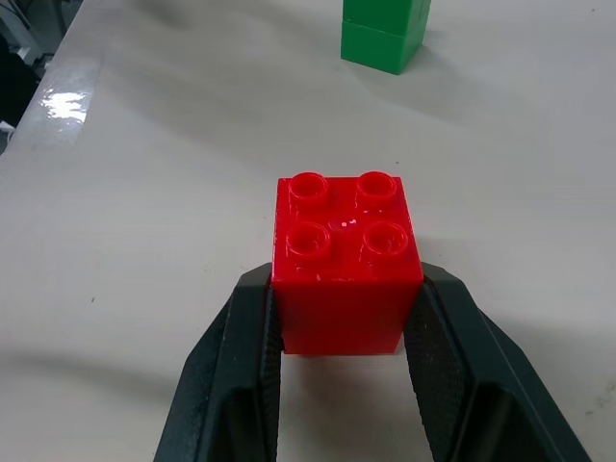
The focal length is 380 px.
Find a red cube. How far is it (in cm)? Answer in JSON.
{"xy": [347, 276], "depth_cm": 7.5}
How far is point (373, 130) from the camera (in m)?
0.149
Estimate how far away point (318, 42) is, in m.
0.182
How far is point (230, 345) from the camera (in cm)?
6.5
